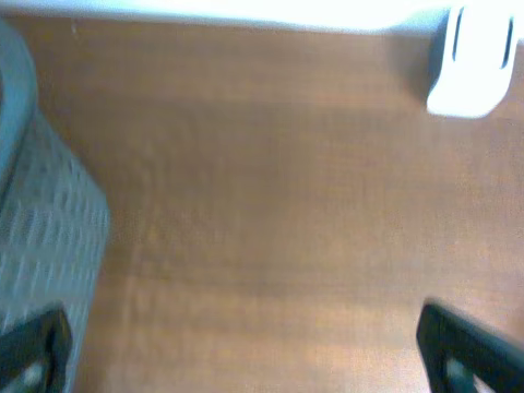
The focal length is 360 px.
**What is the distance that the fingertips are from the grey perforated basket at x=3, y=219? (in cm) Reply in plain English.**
Measured from the fingertips, the grey perforated basket is 21.3 cm away.

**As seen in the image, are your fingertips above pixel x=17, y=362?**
Yes.

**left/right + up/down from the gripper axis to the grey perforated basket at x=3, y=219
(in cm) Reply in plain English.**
In gripper coordinates, pointing the fingers straight at the grey perforated basket at x=3, y=219 calls for a shift of 16.1 cm left and 4.4 cm down.

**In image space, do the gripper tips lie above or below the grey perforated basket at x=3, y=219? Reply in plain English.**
The gripper tips appear below the grey perforated basket at x=3, y=219 in the 2D image.

